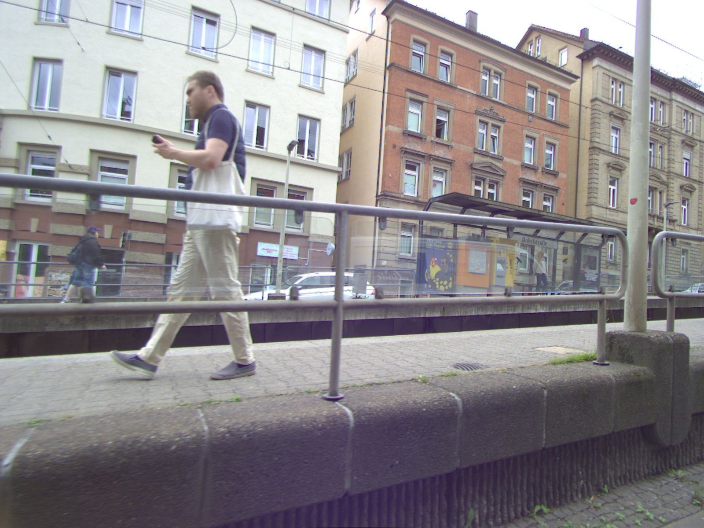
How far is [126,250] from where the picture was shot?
5.66 ft

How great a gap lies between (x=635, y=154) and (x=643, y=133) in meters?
0.15

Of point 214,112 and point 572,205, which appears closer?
point 214,112

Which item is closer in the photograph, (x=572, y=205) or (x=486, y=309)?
(x=486, y=309)

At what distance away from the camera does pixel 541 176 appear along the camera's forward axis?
94.9 feet

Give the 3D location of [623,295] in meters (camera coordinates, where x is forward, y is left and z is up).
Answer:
(3.11, -1.97, -0.22)

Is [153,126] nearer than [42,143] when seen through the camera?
Yes

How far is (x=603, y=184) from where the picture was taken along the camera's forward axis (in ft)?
105

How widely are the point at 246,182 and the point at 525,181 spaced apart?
2892cm

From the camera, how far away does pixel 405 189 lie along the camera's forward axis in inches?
966

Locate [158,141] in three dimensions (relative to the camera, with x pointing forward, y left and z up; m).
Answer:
(2.38, 1.05, 0.64)

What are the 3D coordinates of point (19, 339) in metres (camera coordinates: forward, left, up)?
(8.44, 6.37, -1.39)

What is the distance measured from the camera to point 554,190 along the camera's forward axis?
29391 millimetres

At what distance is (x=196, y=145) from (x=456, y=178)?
24817mm

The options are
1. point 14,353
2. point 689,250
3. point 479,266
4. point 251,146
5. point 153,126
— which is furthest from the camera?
point 689,250

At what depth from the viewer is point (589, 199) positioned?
31110 millimetres

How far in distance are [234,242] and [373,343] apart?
26.1 ft

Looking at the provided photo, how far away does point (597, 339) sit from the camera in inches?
115

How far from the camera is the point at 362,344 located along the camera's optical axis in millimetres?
10033

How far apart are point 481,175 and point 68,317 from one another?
77.9 ft

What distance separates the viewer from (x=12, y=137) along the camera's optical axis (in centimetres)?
1775

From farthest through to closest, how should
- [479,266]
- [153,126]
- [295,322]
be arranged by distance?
[479,266] > [295,322] > [153,126]

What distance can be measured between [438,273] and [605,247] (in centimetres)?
2418
